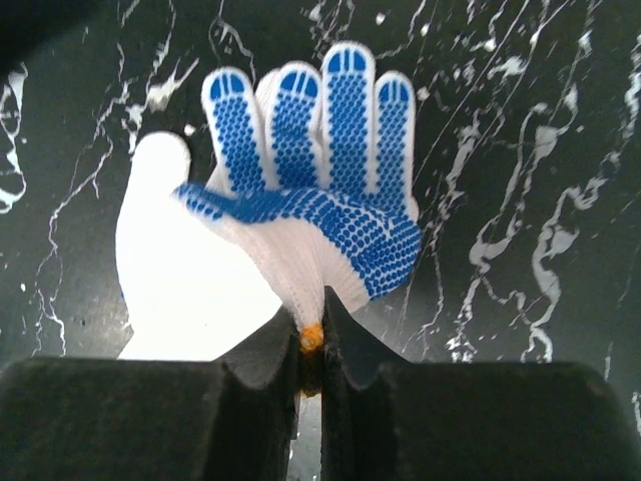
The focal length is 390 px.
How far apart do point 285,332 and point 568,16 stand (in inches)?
10.09

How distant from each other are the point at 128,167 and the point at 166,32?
79 millimetres

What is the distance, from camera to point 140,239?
0.724ft

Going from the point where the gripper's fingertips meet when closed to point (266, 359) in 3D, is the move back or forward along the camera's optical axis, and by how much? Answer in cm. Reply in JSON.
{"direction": "back", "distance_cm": 7.0}

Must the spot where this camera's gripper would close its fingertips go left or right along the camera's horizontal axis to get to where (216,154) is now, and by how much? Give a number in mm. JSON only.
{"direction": "left", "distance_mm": 56}

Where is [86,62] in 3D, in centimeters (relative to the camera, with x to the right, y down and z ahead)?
(-13.1, -10.2, 21.7)

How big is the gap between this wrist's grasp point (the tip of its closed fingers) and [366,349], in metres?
0.064

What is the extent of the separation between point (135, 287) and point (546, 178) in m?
0.252

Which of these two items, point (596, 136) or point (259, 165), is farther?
point (596, 136)

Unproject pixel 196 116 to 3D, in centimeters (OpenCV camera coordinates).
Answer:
(-7.1, -7.3, 22.3)

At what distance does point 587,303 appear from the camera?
24.6 centimetres

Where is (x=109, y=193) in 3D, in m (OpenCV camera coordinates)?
(-0.122, -0.029, 0.224)

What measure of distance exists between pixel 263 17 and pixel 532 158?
17.8 centimetres

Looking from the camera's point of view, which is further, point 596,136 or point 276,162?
point 596,136

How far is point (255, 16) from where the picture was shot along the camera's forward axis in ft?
0.720

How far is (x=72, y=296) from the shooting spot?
229 millimetres

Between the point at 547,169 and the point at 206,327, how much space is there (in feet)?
0.736

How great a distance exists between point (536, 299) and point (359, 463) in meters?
0.241

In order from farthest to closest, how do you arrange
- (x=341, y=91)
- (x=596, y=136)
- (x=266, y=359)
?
(x=596, y=136)
(x=341, y=91)
(x=266, y=359)

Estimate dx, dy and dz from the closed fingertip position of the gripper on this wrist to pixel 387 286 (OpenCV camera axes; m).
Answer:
(0.033, -0.001, 0.032)

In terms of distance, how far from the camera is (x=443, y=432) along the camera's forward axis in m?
0.030

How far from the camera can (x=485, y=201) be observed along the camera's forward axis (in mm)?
236

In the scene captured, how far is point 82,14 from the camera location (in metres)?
0.214

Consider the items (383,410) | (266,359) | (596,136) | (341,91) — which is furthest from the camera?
(596,136)

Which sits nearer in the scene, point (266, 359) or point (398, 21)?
point (266, 359)

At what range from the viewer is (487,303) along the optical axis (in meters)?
0.243

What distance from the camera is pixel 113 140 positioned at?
0.222 m
